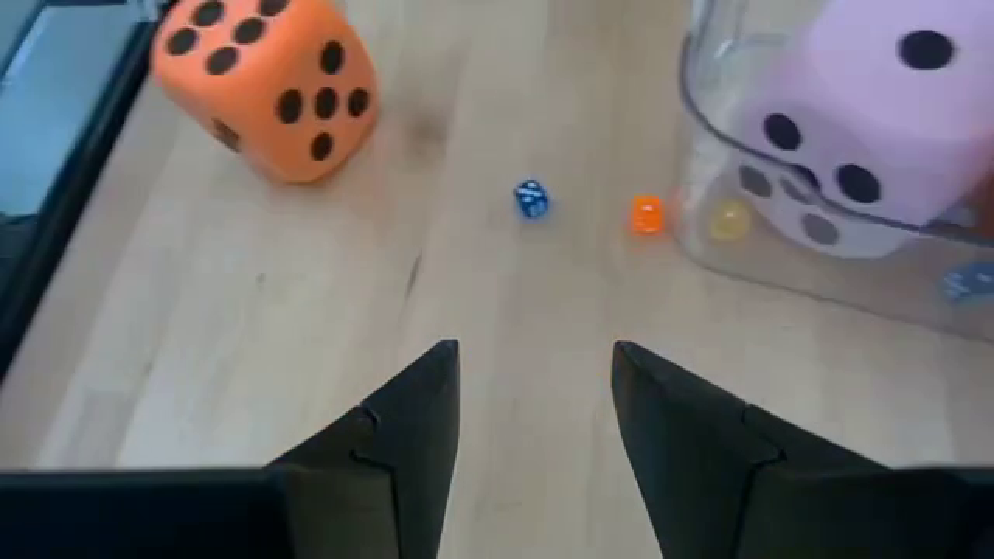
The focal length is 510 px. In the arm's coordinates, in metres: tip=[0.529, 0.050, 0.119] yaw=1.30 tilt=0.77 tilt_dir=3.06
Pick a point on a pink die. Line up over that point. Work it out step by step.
Pink die: pixel (870, 126)
Spot straight below the gripper: (569, 427)
Gap right in the image ≈ 0.107 m
Gap up in the image ≈ 0.086 m
Image right, in the arm's axes = (cos(yaw), sin(yaw)) = (cos(1.30), sin(1.30)) = (0.267, 0.964)
Image up, in the arm's axes = (-sin(yaw), cos(yaw)) = (-0.964, 0.267)
Move = gap right × image right + gap up × image up = 0.107 × (0.267, 0.964) + 0.086 × (-0.964, 0.267) = (-0.054, 0.126) m
Goal = tip + move = (0.529, 0.050) + (-0.054, 0.126) = (0.475, 0.176) m
Length of the move = √((-0.054)² + 0.126²) = 0.137 m
Lined up to begin with (within 0.02 m)? 0.137 ≥ 0.02, so no
